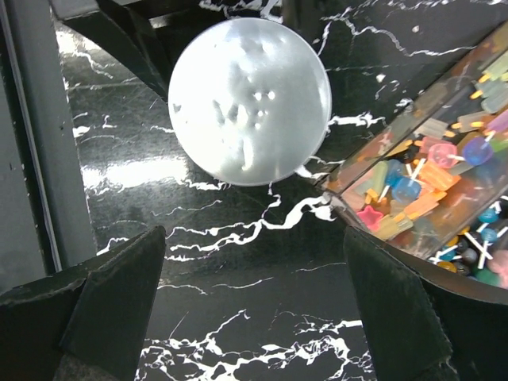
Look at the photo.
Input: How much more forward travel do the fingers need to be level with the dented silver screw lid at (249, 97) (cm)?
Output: 5.5
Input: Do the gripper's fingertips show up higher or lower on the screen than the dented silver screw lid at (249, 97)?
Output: lower
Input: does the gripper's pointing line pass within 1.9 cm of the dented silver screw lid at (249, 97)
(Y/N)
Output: N
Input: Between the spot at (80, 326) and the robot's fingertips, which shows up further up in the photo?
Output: the robot's fingertips
